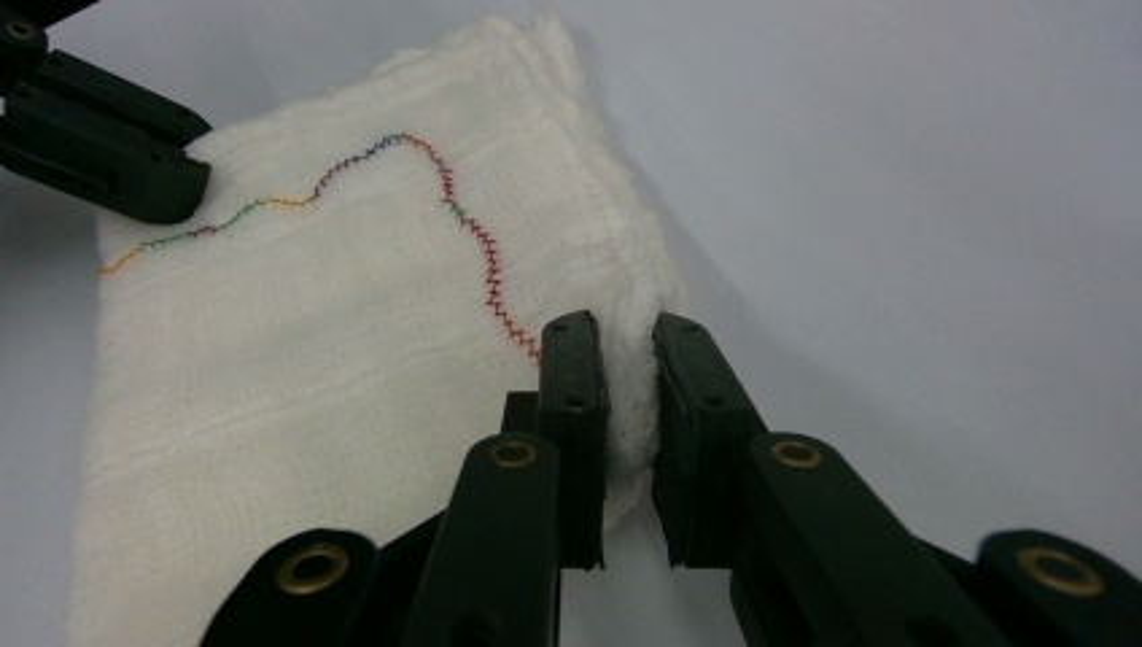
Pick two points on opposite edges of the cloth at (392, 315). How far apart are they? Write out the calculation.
Physical size ≈ 13.6 cm
Endpoints: (93, 405), (661, 236)
Size in the image = √((661 − 93)² + (405 − 236)²) = 593 px
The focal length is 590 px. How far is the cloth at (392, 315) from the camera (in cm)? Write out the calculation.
Distance from the camera = focal length × physical size / size in the image = 590 × 13.6 / 593 = 13.5 cm
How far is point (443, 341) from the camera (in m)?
0.12
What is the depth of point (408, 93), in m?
0.17
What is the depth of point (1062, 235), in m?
0.12
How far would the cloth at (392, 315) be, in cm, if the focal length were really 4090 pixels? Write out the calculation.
Distance from the camera = focal length × physical size / size in the image = 4090 × 13.6 / 593 = 93.8 cm
